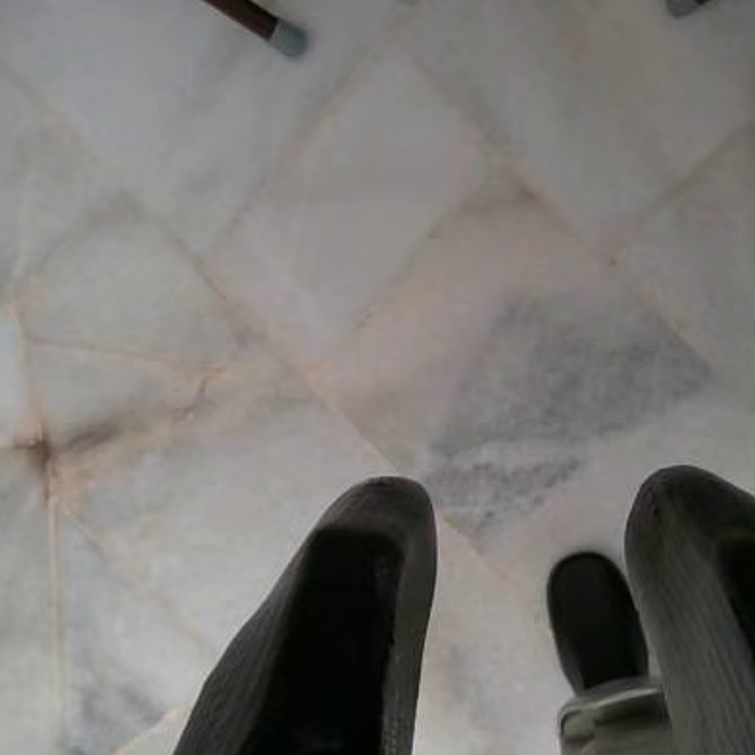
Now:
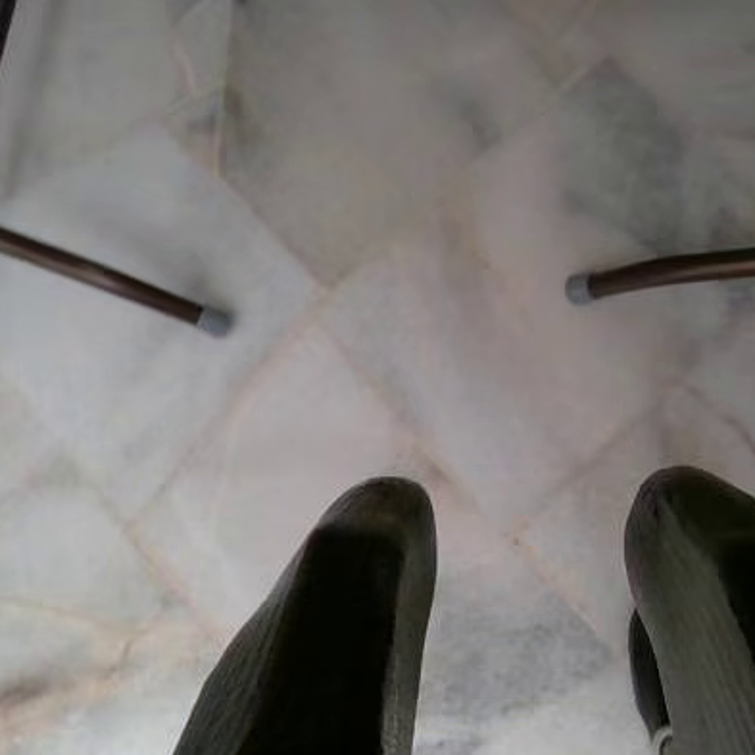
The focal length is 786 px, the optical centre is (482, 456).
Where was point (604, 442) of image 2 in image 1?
[703, 158]
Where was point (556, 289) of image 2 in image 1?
[654, 0]
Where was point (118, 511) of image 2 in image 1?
[186, 247]
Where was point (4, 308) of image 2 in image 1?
[48, 40]
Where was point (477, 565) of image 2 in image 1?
[572, 286]
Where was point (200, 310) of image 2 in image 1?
[275, 22]
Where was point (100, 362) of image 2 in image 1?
[160, 92]
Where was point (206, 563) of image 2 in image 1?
[284, 296]
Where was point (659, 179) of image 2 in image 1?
out of view
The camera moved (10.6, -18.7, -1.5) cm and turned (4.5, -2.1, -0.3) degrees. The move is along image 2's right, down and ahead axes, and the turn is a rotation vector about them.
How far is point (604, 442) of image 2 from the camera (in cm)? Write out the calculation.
Match in image 1: (703, 158)
Lens distortion: small
Corrected for the turn = (703, 158) rotated by (-4.5, 2.1, 0.3) degrees = (730, 225)
Parallax in y = 225 − 442 = -217 px
Pixels from centre = 225 − 456 = -231 px
Depth = (focal length × move down − pixels from centre × move ahead) / parallax = (786 × (-18.7) − (-231) × (-1.5)) / (-217) = (-14698.2 − 346.5) / (-217) = -15044.7 / (-217) = 69.3 cm
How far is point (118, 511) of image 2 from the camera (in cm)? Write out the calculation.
Match in image 1: (186, 247)
Lens distortion: small
Corrected for the turn = (186, 247) rotated by (-4.5, 2.1, 0.3) degrees = (224, 313)
Parallax in y = 313 − 511 = -198 px
Pixels from centre = 313 − 456 = -143 px
Depth = (focal length × move down − pixels from centre × move ahead) / parallax = (786 × (-18.7) − (-143) × (-1.5)) / (-198) = (-14698.2 − 214.5) / (-198) = -14912.7 / (-198) = 75.3 cm
